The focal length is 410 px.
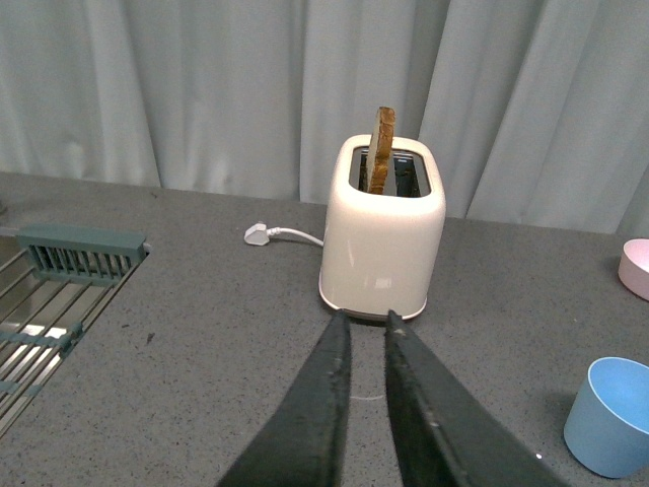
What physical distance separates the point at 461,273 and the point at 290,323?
270mm

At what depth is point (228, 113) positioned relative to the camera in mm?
681

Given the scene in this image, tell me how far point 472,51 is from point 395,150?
0.19m

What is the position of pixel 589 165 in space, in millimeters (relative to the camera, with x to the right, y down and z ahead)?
(434, -136, 654)

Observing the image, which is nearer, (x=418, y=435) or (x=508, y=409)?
(x=418, y=435)

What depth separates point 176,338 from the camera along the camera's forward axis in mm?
458

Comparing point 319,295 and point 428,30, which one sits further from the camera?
point 428,30

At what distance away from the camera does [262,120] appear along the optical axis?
679 millimetres

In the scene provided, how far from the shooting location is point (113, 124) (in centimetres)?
70.6

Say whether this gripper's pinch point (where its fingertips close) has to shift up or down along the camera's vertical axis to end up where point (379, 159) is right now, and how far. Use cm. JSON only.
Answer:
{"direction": "up", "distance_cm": 11.0}

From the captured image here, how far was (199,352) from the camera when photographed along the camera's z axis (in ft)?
1.45

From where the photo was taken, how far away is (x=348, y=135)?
2.191 ft

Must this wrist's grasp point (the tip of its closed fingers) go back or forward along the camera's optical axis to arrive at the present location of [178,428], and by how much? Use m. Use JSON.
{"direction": "forward", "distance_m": 0.266}

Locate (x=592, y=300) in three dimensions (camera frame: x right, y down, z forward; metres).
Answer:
(0.374, 0.071, 0.558)

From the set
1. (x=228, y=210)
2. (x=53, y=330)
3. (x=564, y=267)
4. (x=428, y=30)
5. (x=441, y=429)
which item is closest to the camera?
(x=441, y=429)

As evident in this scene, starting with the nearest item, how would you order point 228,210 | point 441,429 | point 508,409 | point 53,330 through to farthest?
point 441,429 → point 508,409 → point 53,330 → point 228,210

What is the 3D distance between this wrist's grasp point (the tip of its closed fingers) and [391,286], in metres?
0.36

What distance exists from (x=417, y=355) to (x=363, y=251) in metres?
0.36

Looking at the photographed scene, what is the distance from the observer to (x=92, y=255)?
61.4 cm

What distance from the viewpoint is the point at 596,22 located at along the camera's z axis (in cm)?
54.9

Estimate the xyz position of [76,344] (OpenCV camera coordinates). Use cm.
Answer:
(-29.1, 11.1, 47.1)

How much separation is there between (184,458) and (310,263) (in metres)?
0.31

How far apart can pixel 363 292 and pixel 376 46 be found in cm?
37.0

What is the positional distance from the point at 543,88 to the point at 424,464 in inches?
25.87

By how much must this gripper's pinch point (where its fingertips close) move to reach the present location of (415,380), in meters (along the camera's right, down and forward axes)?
(0.007, 0.006, -0.027)

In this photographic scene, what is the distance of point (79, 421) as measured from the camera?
37.0 centimetres
